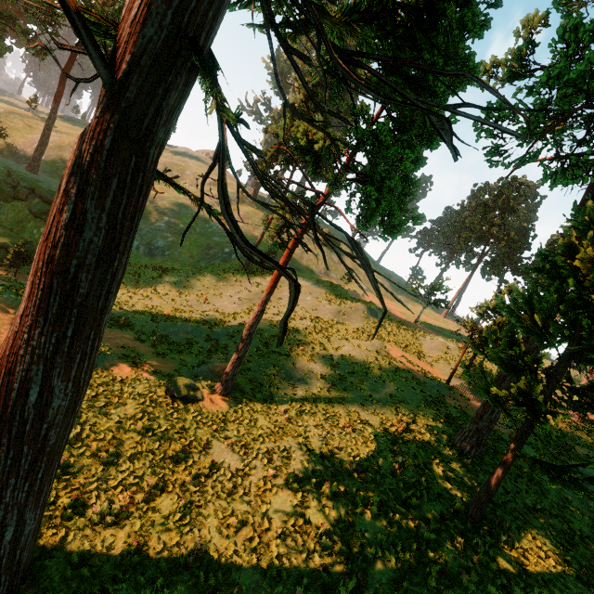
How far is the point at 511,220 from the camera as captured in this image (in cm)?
6788

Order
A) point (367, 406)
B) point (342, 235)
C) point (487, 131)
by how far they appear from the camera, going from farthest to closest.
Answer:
point (342, 235), point (367, 406), point (487, 131)

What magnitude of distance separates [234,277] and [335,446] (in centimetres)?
2421

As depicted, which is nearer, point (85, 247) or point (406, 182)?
point (85, 247)

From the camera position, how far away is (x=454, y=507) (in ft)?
36.7

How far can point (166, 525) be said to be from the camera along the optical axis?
9.05 metres

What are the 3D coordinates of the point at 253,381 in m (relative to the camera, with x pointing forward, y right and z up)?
(17.98, -2.61, -5.14)

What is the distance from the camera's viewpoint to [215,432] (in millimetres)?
13227

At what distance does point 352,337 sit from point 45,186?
35.5 m

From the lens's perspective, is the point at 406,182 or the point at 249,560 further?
the point at 406,182

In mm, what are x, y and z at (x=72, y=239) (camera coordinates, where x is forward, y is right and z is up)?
(5043, -3806, 969)

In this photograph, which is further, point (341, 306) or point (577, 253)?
point (341, 306)

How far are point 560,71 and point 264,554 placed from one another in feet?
61.6

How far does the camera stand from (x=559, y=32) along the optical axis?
38.2ft

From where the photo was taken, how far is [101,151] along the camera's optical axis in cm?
489

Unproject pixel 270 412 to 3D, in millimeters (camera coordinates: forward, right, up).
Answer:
(15438, -1375, -6006)

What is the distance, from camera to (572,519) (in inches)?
472

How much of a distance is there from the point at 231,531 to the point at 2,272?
30.5 meters

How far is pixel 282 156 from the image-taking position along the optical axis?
3064cm

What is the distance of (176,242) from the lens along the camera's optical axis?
40.4m

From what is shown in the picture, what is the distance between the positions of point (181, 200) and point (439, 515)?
5108cm

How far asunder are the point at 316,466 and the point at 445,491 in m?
5.18

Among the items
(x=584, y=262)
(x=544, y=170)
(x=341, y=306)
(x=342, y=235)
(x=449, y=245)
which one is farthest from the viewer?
(x=342, y=235)
